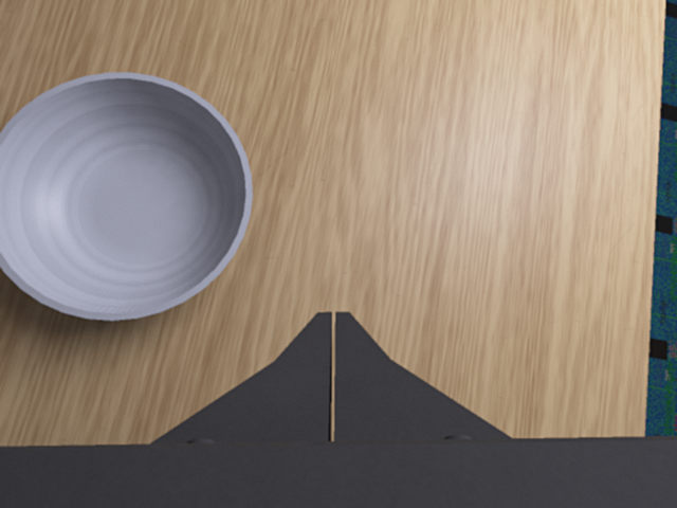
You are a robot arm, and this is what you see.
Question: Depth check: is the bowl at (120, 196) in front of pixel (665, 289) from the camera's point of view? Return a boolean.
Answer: true

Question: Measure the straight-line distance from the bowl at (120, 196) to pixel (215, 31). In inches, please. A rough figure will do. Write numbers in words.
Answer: four inches

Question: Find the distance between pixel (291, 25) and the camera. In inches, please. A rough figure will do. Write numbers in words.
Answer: nine inches

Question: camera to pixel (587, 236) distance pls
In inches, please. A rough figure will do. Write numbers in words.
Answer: nine inches

